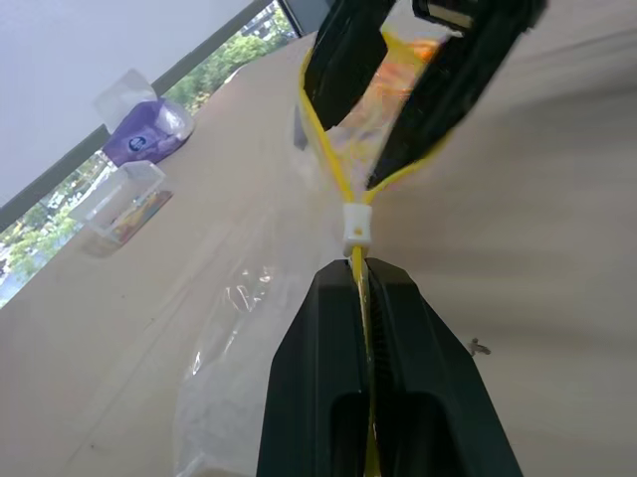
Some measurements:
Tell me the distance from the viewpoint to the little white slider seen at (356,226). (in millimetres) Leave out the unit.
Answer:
99
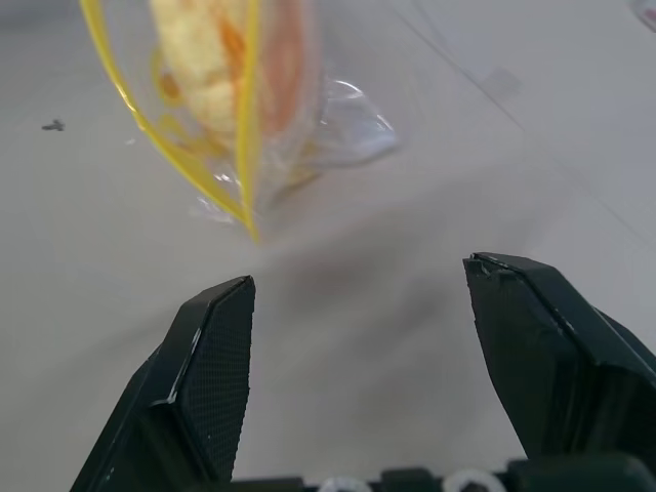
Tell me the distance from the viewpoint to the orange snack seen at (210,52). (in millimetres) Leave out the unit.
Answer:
124
